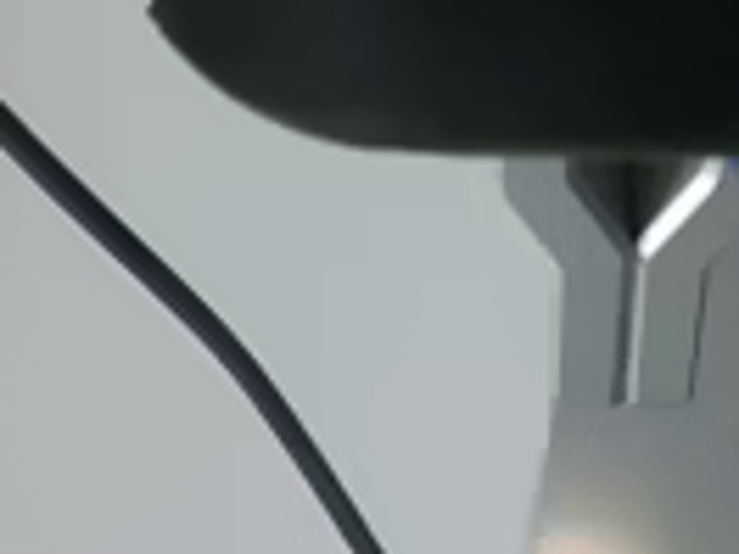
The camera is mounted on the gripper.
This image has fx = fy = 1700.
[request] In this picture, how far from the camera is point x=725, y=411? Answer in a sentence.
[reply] That's 23.8 cm.
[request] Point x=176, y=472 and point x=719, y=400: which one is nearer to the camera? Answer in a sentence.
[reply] Point x=719, y=400 is nearer.
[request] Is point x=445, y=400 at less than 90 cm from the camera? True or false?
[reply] true
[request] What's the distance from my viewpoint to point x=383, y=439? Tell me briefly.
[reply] Close to 49.5 cm.
